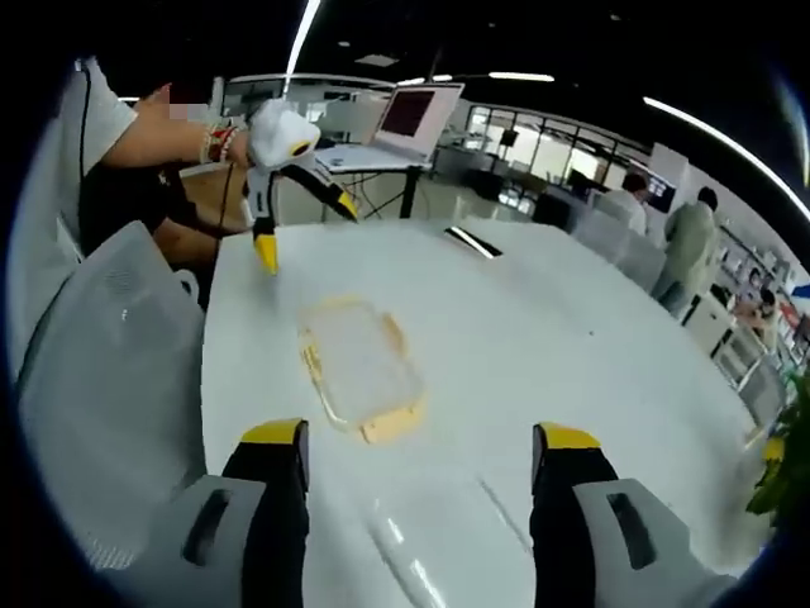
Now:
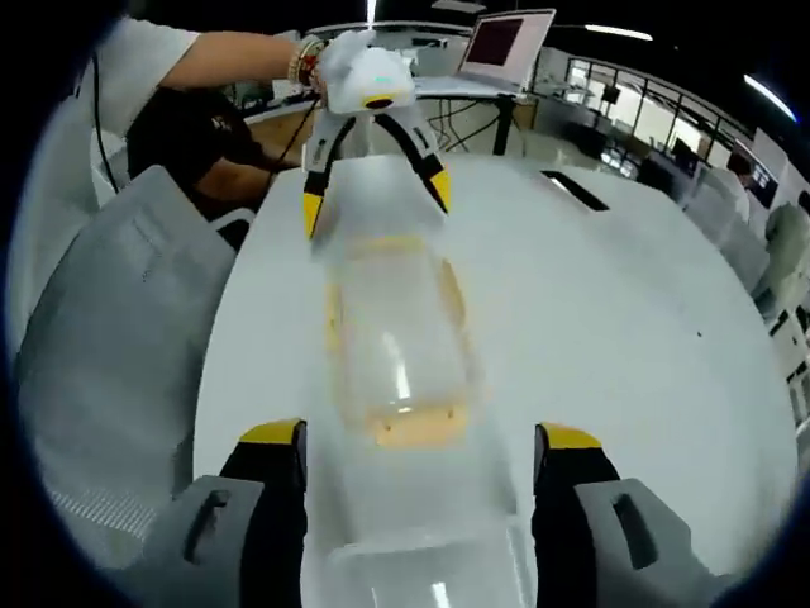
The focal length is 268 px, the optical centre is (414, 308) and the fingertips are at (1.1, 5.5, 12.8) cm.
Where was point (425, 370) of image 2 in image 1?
[384, 387]
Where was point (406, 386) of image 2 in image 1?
[374, 399]
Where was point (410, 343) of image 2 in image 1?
[369, 371]
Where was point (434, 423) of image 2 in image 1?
[399, 418]
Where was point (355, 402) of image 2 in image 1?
[339, 414]
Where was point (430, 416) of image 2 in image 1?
[395, 413]
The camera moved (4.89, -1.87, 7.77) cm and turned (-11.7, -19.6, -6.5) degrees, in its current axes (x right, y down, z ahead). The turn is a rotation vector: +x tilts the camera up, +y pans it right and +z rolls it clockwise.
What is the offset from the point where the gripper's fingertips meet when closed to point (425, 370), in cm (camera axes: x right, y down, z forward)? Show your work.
Same point in image 1: (384, 387)
Lens distortion: small
Without the rotation = (384, 387) rotated by (11.7, 19.6, 6.5) degrees = (471, 332)
Parallax in x = 471 − 425 = 46 px
Pixels from centre = 471 − 414 = 57 px
Depth = (focal length × move right − pixels from centre × move ahead) / parallax = (268 × 4.89 − 57 × 7.77) / 46 = (1310.52 − 442.89) / 46 = 867.63 / 46 = 18.9 cm
Right of the camera = (x − centre x) × depth / focal length = (425 − 414) × 18.9 / 268 = 0.8 cm
Down from the camera = (y − centre y) × depth / focal length = (370 − 308) × 18.9 / 268 = 4.4 cm
Offset = (right, down, depth) − fingertips = (0.8, 4.4, 18.9) − (1.1, 5.5, 12.8) = (-0.3, -1.1, 6.1) cm
Is that point where the fingertips would close? no
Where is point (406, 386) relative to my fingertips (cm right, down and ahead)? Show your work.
Same point in image 1: (374, 399)
Lens distortion: small
Without the rotation = (374, 399) rotated by (11.7, 19.6, 6.5) degrees = (460, 341)
Parallax in x = 460 − 406 = 54 px
Pixels from centre = 460 − 414 = 46 px
Depth = (focal length × move right − pixels from centre × move ahead) / parallax = (268 × 4.89 − 46 × 7.77) / 54 = (1310.52 − 357.42) / 54 = 953.1 / 54 = 17.7 cm
Right of the camera ≈ -0.5 cm
Down from the camera ≈ 5.3 cm
Offset = (right, down, depth) − fingertips = (-0.5, 5.3, 17.7) − (1.1, 5.5, 12.8) = (-1.6, -0.2, 4.9) cm
Is that point where the fingertips would close? no
